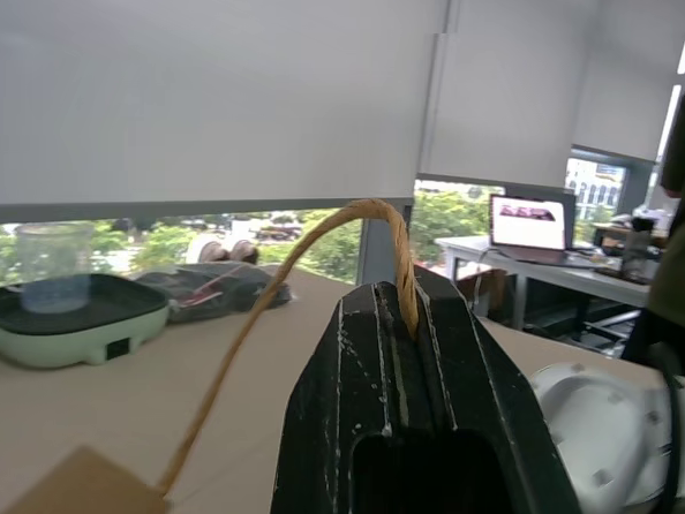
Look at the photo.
Question: What depth does the camera see pixel column 446, row 380 at?
[a] 0.6 in [b] 1.2 in [c] 2.4 in [d] 0.3 in
Answer: c

Question: Find out if pixel column 587, row 490 is farther than 5.1 in from the camera
[a] No [b] Yes
Answer: b

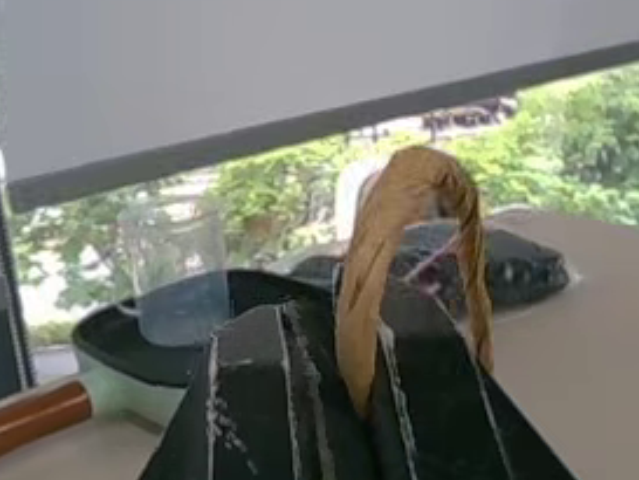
Question: What depth does the camera see pixel column 373, row 436 at?
[a] 2.8 in [b] 3.9 in
Answer: a

Question: Find out if pixel column 143, row 151 is farther than 50 in from the camera
[a] No [b] Yes
Answer: a

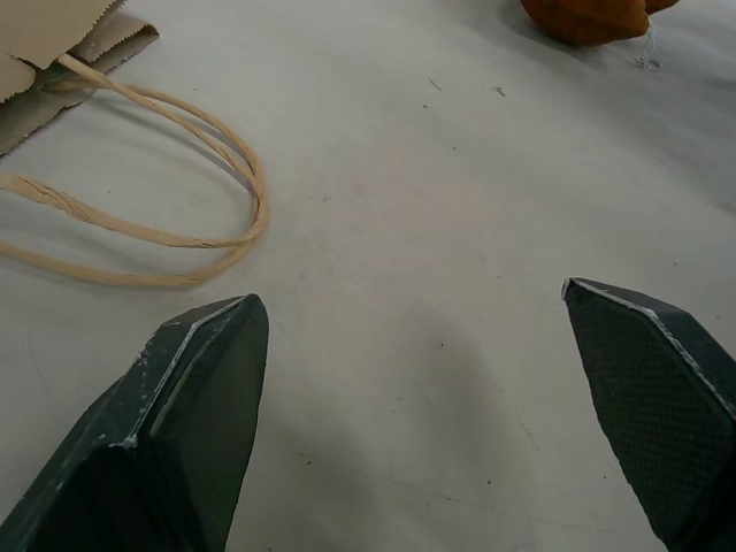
Question: What depth does the camera see pixel column 485, row 499 at?
[a] 4.3 in [b] 2.5 in [c] 7.3 in
Answer: a

Question: Find out if pixel column 464, row 392 is farther than 10 in from the camera
[a] No [b] Yes
Answer: a

